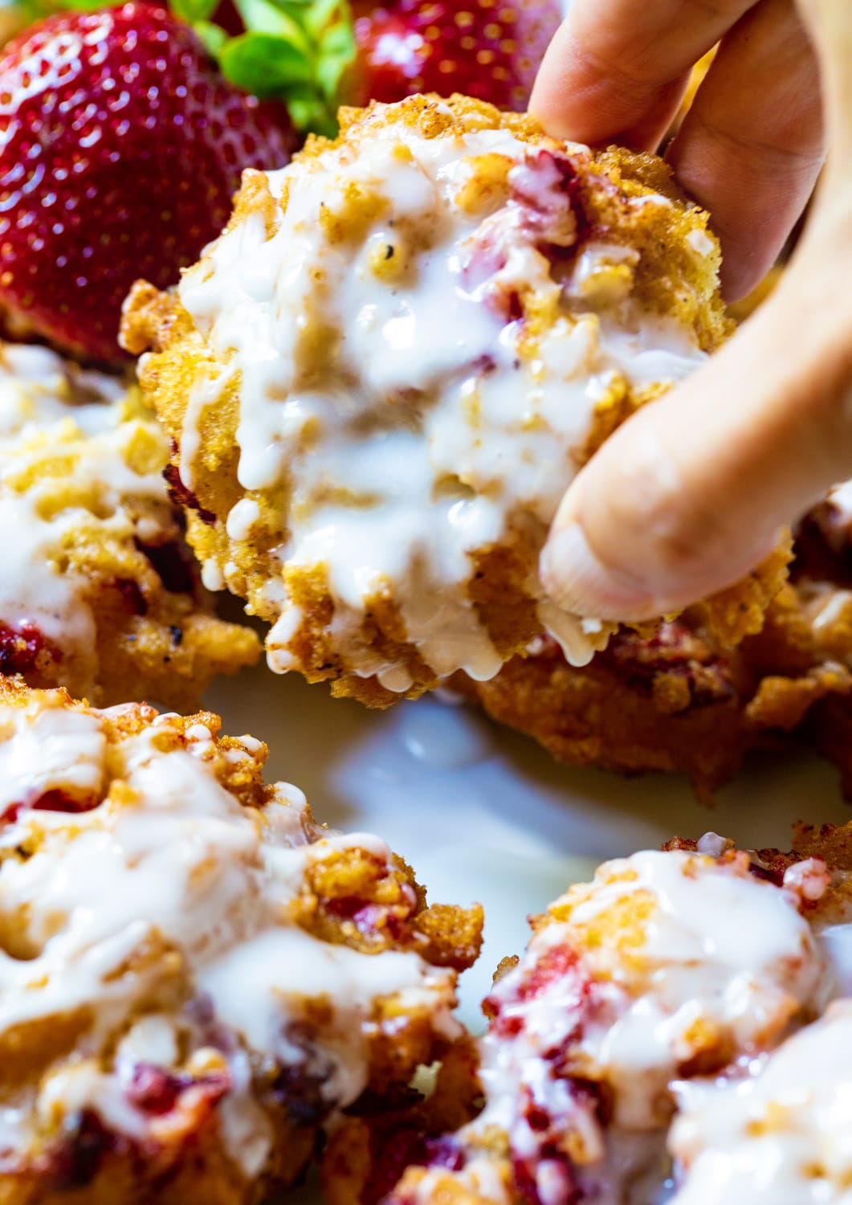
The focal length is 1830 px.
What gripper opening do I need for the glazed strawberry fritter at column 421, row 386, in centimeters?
~7.2 centimeters

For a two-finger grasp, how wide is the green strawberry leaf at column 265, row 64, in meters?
~0.011 meters

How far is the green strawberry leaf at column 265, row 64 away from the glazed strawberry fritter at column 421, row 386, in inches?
~4.5 inches

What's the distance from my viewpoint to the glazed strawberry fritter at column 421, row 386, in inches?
~8.7 inches

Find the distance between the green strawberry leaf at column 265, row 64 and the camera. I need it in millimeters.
~312 millimeters

